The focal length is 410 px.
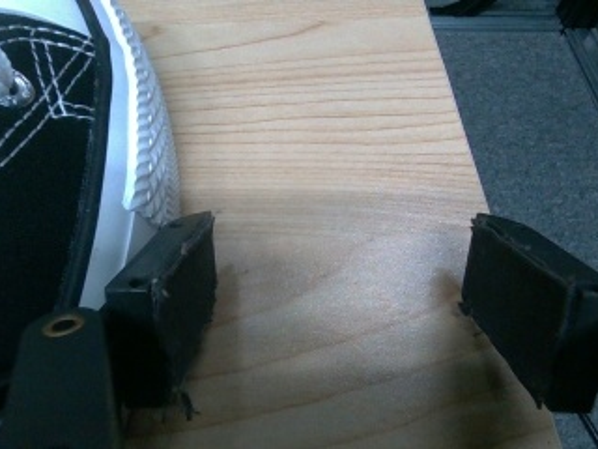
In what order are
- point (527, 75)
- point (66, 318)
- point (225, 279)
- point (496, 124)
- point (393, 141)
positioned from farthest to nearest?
point (527, 75)
point (496, 124)
point (393, 141)
point (225, 279)
point (66, 318)

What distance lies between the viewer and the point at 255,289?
0.353 ft

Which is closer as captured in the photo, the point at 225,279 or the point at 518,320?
the point at 518,320

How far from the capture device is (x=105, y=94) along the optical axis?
97 mm

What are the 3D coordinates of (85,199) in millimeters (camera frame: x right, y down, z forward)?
(-44, -5, 83)

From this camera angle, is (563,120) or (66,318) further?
(563,120)

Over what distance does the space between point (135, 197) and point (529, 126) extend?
1006 mm

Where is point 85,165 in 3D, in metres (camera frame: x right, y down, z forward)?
(-0.046, -0.013, 0.087)

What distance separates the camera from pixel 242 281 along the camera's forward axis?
0.109 meters

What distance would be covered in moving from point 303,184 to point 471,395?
0.234 feet

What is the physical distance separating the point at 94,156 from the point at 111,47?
0.035m

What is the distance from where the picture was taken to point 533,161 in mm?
854

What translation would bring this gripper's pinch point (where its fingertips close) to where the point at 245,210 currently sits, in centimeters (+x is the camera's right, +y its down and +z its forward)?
(-2.5, -1.1, 0.7)

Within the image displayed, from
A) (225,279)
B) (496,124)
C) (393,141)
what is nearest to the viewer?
(225,279)

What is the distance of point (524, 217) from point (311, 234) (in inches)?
31.70

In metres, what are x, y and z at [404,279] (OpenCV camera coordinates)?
(0.028, 0.015, 0.109)

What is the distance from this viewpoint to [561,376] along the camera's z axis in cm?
6.7

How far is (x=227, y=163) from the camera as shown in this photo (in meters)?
0.127

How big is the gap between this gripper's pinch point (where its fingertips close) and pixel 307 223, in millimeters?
11

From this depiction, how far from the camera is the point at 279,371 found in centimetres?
9.8

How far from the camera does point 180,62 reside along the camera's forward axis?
0.150 metres

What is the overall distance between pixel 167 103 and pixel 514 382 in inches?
5.22

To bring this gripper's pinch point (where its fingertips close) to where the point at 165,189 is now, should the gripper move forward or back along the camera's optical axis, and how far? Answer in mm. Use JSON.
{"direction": "back", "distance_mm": 18}

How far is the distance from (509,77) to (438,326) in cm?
106.5

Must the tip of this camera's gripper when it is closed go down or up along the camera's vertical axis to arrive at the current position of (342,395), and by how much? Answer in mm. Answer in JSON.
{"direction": "down", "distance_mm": 34}

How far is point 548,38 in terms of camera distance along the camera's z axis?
3.429 feet

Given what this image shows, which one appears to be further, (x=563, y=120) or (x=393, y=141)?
(x=563, y=120)
